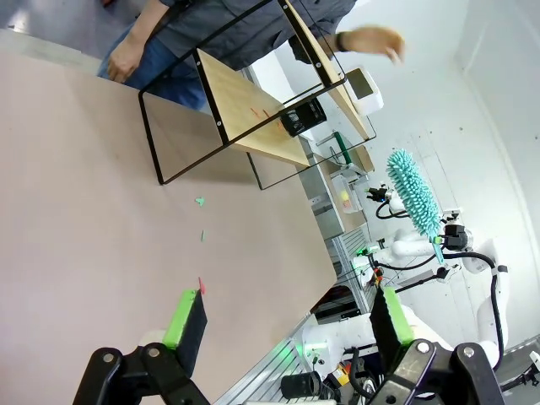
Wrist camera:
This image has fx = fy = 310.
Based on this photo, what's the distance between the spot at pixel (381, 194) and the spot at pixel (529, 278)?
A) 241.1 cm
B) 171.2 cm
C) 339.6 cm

A

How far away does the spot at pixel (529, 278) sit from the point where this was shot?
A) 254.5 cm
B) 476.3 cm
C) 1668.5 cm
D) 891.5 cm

A

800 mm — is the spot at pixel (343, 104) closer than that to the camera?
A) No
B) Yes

B

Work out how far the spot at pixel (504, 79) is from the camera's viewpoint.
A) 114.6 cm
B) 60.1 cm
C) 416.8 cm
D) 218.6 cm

D

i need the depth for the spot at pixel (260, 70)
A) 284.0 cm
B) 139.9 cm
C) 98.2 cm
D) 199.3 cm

B

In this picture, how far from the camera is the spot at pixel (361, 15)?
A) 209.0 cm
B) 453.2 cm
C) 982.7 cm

A

